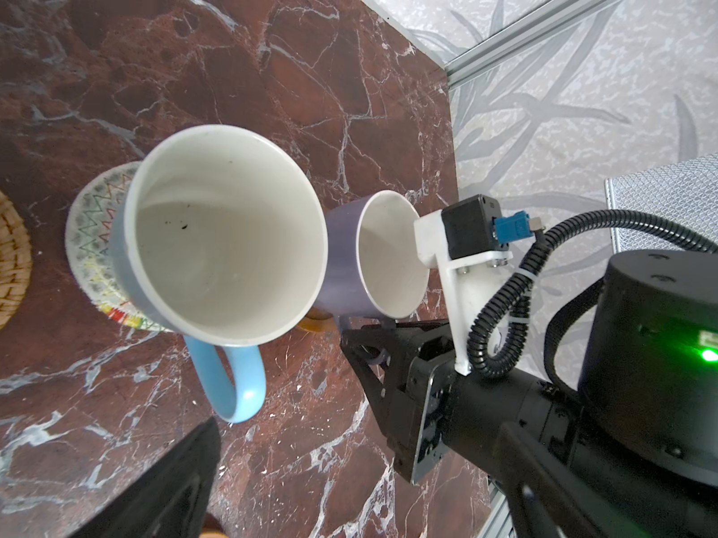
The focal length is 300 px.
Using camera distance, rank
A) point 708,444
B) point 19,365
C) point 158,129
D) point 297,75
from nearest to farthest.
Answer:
point 708,444, point 19,365, point 158,129, point 297,75

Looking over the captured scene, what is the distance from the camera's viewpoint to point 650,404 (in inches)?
4.02

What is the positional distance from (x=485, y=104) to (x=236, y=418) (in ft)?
2.015

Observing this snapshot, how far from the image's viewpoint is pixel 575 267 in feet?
1.566

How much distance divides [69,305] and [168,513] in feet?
0.488

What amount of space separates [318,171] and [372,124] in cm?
11.5

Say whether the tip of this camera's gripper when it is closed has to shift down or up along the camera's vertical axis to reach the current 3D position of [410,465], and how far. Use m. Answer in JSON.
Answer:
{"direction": "down", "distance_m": 0.048}

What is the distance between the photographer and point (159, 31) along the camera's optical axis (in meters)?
0.205

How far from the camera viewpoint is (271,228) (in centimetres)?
17.1

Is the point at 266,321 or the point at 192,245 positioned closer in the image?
the point at 266,321

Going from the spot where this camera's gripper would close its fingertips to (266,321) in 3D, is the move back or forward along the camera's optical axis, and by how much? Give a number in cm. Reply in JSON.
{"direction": "forward", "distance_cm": 4.3}

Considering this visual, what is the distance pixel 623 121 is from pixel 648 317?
48.2 centimetres

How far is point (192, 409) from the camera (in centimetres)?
20.2

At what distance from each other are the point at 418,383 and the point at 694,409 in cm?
9.8

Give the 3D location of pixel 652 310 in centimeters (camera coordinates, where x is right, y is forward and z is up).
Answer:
(9.3, 9.7, -1.2)

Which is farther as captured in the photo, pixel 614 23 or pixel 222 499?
pixel 614 23

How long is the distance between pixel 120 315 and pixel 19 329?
0.040m

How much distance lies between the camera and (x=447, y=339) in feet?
0.621

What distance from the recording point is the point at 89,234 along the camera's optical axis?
166mm

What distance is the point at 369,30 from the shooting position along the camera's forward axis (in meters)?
0.376

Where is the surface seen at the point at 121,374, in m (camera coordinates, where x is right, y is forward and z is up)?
(-0.139, 0.177, -0.058)

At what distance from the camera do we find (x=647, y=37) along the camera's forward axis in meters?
0.406

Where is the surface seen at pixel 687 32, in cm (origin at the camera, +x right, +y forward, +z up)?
(41.3, 38.1, 27.8)

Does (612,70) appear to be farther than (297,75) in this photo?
Yes

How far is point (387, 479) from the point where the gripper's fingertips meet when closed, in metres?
0.290

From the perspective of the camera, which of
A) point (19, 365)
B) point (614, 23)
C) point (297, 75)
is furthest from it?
point (614, 23)

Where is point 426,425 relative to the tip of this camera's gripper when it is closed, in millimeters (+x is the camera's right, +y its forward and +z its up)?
(38, 68, -27)
